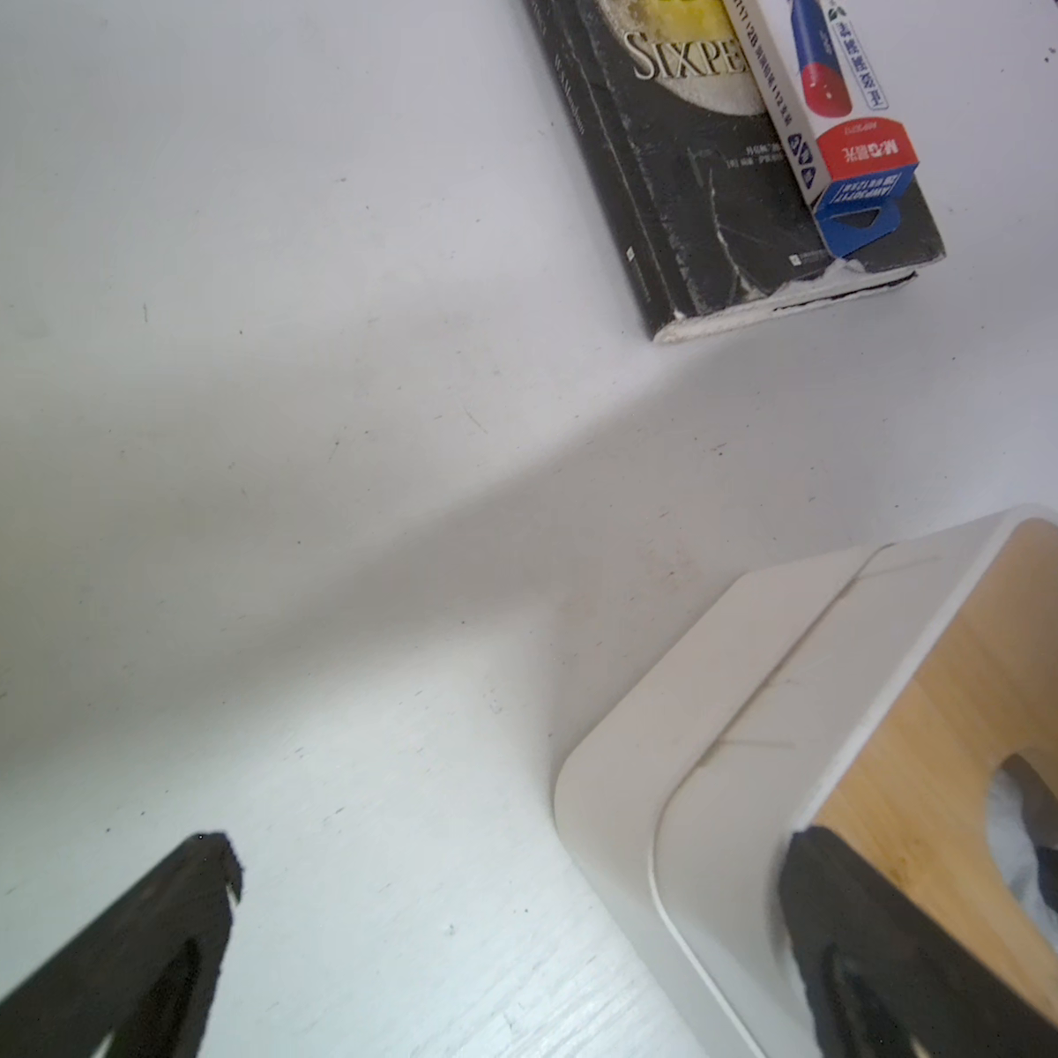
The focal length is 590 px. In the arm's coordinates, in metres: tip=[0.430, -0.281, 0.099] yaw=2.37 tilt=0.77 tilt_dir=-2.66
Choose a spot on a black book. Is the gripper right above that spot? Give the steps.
Black book: at (711, 201)
Going straight down, the gripper lands at: (428, 779)
Gap right in the image ≈ 0.101 m
Gap up in the image ≈ 0.196 m
Image right, in the arm's axes = (cos(yaw), sin(yaw)) = (cos(2.37), sin(2.37)) = (-0.717, 0.697)
Image up, in the arm's axes = (-sin(yaw), cos(yaw)) = (-0.697, -0.717)
Move = gap right × image right + gap up × image up = 0.101 × (-0.717, 0.697) + 0.196 × (-0.697, -0.717) = (-0.209, -0.070) m
New position = tip + move = (0.430, -0.281) + (-0.209, -0.070) = (0.221, -0.351) m
Distance to move = √((-0.209)² + (-0.070)²) = 0.220 m
Lined up (within 0.02 m)? 0.220 ≥ 0.02, so no
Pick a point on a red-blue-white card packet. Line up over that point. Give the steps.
Red-blue-white card packet: at (840, 109)
Going straight down, the gripper lands at: (428, 779)
Gap right in the image ≈ 0.152 m
Gap up in the image ≈ 0.235 m
Image right, in the arm's axes = (cos(yaw), sin(yaw)) = (cos(2.37), sin(2.37)) = (-0.717, 0.697)
Image up, in the arm's axes = (-sin(yaw), cos(yaw)) = (-0.697, -0.717)
Move = gap right × image right + gap up × image up = 0.152 × (-0.717, 0.697) + 0.235 × (-0.697, -0.717) = (-0.273, -0.063) m
New position = tip + move = (0.430, -0.281) + (-0.273, -0.063) = (0.157, -0.344) m
Distance to move = √((-0.273)² + (-0.063)²) = 0.280 m
Lined up already (within 0.02 m)? 0.280 ≥ 0.02, so no
